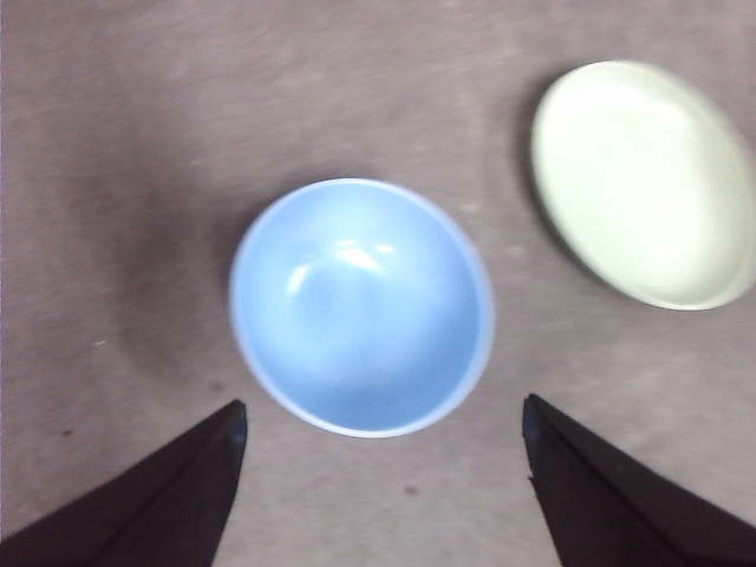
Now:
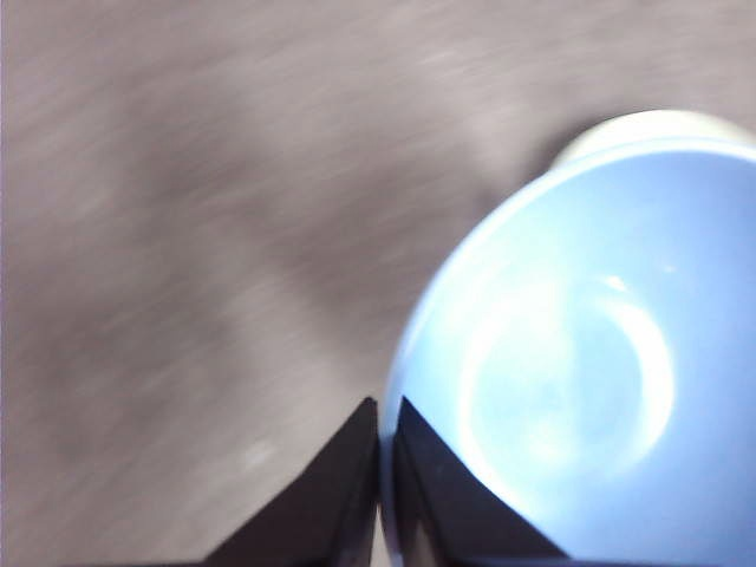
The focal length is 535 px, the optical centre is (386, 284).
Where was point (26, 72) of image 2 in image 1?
out of view
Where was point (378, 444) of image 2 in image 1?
on the gripper
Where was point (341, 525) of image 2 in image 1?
on the gripper
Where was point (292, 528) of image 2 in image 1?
on the gripper
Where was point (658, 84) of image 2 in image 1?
[651, 44]
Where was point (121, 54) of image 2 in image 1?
out of view
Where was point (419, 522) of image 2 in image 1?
on the gripper
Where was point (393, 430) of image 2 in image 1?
on the gripper
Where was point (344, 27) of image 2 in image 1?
out of view
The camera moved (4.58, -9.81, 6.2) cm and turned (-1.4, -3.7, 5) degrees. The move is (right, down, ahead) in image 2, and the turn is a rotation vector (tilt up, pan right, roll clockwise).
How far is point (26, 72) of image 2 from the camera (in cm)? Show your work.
Match in image 1: out of view, so can't triangulate
Depth ≈ 29.6 cm
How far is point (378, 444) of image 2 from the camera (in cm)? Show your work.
Match in image 1: it moves with the camera, so can't triangulate
Depth ≈ 10.5 cm
